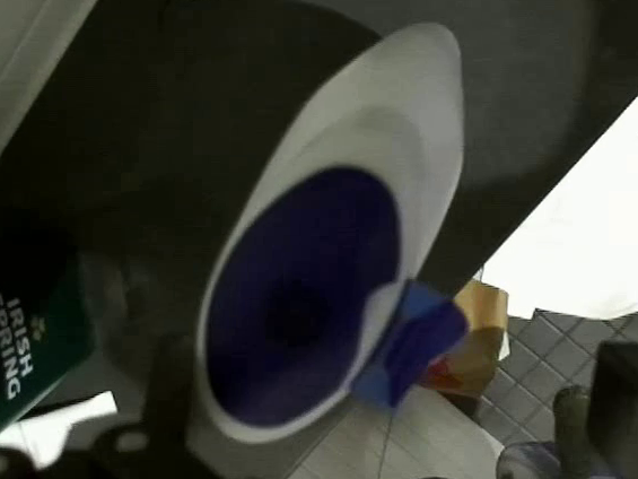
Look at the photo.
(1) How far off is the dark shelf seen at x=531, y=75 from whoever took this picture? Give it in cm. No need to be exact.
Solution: 34 cm.
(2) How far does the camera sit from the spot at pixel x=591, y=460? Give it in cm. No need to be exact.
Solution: 73 cm.
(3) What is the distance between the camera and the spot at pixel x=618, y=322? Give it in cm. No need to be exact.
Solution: 131 cm.
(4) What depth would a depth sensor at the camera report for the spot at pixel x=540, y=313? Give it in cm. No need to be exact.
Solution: 133 cm.
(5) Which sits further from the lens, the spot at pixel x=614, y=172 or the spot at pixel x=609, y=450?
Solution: The spot at pixel x=614, y=172.
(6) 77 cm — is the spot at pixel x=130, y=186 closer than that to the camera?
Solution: Yes.
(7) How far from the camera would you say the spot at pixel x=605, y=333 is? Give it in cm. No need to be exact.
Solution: 131 cm.
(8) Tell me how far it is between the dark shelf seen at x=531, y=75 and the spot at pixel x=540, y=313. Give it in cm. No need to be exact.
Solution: 103 cm.
